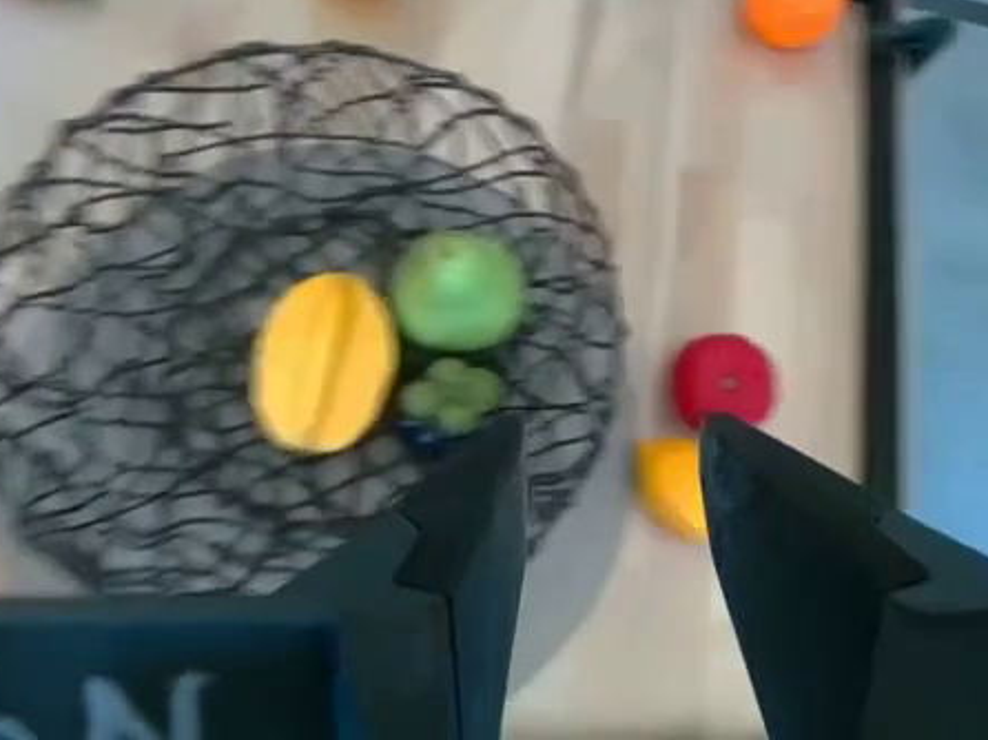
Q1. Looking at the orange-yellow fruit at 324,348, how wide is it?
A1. 7.6cm

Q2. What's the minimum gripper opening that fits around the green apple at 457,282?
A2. 7.6cm

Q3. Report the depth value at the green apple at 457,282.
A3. 38.7cm

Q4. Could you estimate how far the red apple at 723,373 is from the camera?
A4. 44.5cm

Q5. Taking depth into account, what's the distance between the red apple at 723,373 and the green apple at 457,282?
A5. 17.7cm

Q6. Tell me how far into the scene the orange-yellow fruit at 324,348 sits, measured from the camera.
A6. 38.2cm

